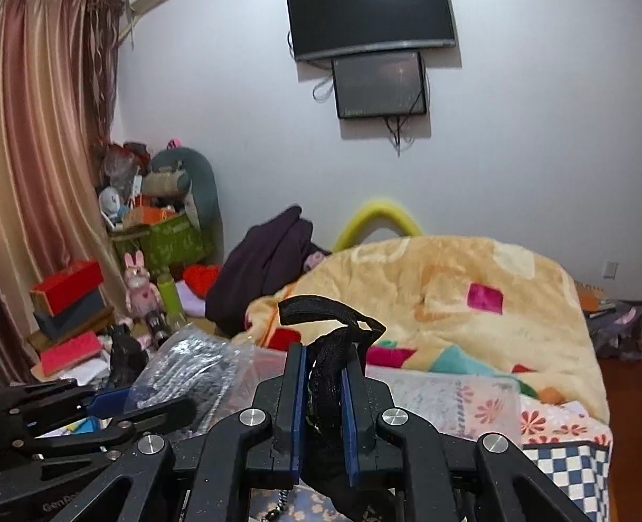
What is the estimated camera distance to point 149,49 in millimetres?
1549

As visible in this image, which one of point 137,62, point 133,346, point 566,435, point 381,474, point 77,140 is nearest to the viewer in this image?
point 381,474

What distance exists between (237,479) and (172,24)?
221.8cm

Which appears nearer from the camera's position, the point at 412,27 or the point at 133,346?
the point at 133,346

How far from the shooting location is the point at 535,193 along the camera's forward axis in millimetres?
1251

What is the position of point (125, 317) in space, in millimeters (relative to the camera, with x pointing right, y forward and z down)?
(-742, 1067, 206)

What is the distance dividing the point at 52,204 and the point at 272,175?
49.62 inches

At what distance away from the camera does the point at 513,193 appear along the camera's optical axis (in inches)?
50.88

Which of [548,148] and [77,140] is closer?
[548,148]

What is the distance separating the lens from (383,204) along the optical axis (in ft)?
4.980

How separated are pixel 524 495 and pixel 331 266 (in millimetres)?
825

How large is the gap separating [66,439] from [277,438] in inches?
4.48

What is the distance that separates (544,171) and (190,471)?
1615 millimetres

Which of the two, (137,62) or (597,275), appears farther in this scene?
(137,62)

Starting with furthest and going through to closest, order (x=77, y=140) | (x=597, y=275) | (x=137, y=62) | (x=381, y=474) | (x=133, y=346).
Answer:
(x=137, y=62)
(x=77, y=140)
(x=597, y=275)
(x=133, y=346)
(x=381, y=474)

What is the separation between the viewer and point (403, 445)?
2.63 inches

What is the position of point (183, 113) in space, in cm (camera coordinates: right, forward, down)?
(-80.1, 166.0, -87.2)

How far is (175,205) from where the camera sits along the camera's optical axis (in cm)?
169.9

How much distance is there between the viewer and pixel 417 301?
69.7 cm

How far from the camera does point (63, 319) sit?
33.89 inches

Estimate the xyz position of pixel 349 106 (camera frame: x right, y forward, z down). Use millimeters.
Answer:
(125, 1321, -680)

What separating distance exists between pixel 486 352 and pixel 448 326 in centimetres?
9.7

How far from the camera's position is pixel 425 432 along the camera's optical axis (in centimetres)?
6.9
